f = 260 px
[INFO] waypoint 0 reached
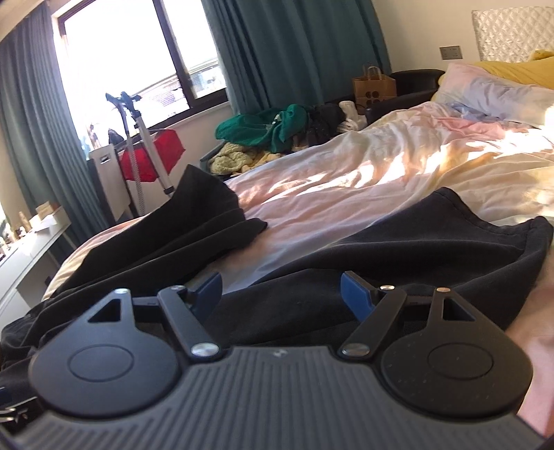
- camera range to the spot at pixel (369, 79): 147 centimetres
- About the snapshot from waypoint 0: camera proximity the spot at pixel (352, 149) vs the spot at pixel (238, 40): the spot at pixel (352, 149)
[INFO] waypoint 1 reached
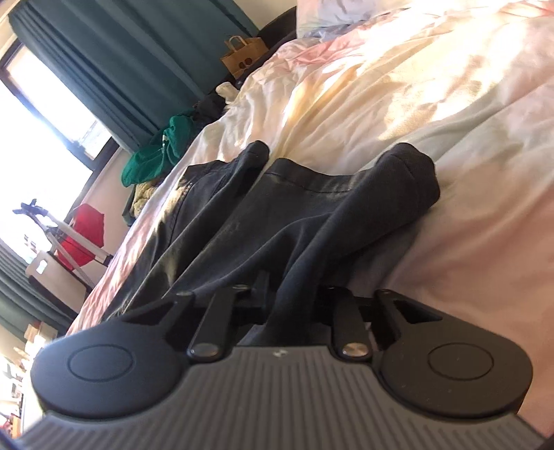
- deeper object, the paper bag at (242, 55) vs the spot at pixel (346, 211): the paper bag at (242, 55)
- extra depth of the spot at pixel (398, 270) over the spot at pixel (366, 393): 10 centimetres
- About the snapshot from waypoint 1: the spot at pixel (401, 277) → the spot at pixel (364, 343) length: 10 centimetres
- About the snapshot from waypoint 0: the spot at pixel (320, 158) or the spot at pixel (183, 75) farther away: the spot at pixel (183, 75)
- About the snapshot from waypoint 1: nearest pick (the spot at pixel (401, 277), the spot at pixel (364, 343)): the spot at pixel (364, 343)
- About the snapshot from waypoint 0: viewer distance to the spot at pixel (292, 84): 160 centimetres
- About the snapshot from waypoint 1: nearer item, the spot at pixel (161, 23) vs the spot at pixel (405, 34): the spot at pixel (405, 34)
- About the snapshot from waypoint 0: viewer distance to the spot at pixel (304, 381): 5 centimetres
